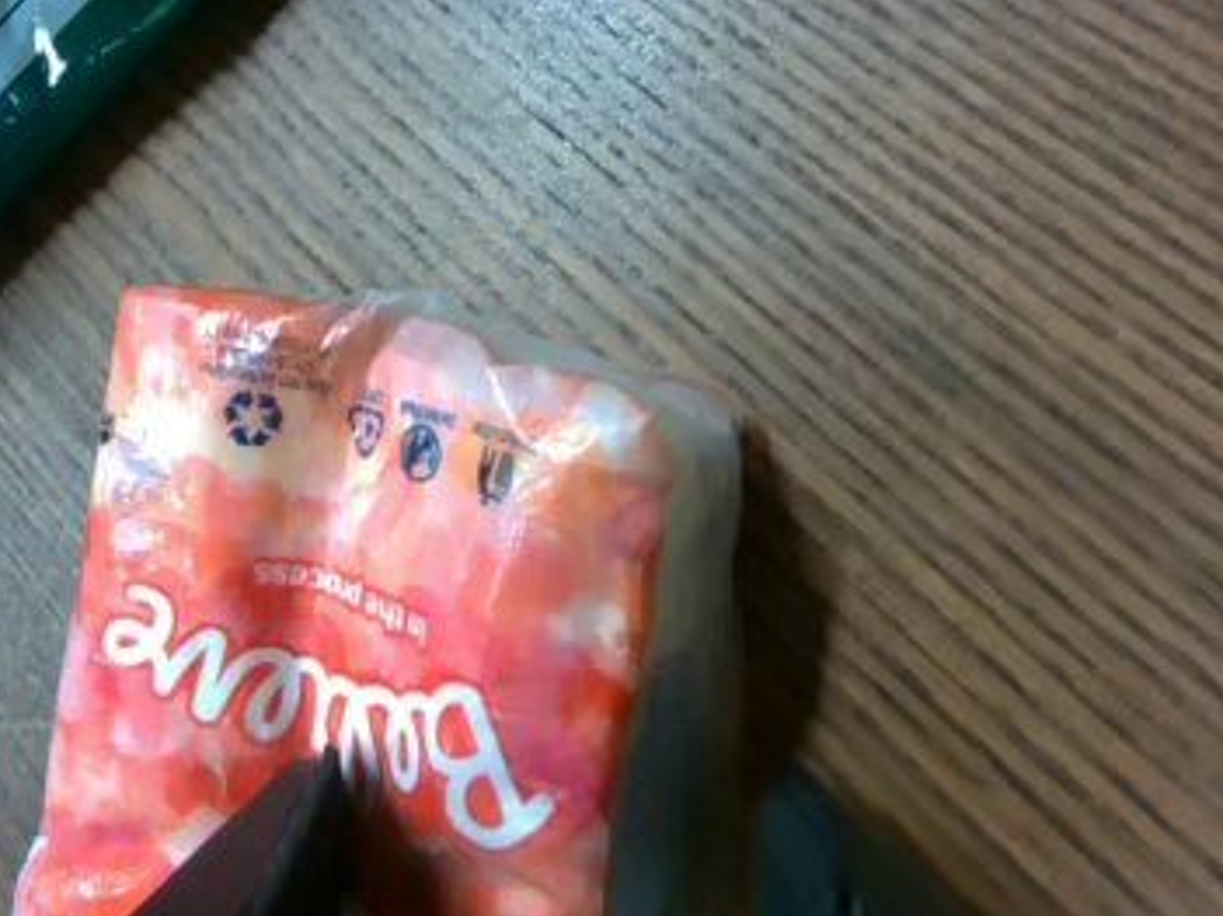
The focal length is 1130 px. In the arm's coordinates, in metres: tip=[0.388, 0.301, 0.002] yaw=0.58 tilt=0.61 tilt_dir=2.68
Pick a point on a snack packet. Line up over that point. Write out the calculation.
Snack packet: at (416, 510)
Where the gripper would land: (547, 816)
Error right in the image ≈ -0.006 m
Error up in the image ≈ 0.025 m
Image right, in the arm's axes = (cos(yaw), sin(yaw)) = (cos(0.58), sin(0.58)) = (0.836, 0.548)
Image up, in the arm's axes = (-sin(yaw), cos(yaw)) = (-0.548, 0.836)
Move = error right × image right + error up × image up = -0.006 × (0.836, 0.548) + 0.025 × (-0.548, 0.836) = (-0.019, 0.018) m
Target = tip + move = (0.388, 0.301) + (-0.019, 0.018) = (0.369, 0.319) m
Length of the move = √((-0.019)² + 0.018²) = 0.026 m
Lined up already (within 0.02 m)? 0.026 ≥ 0.02, so no
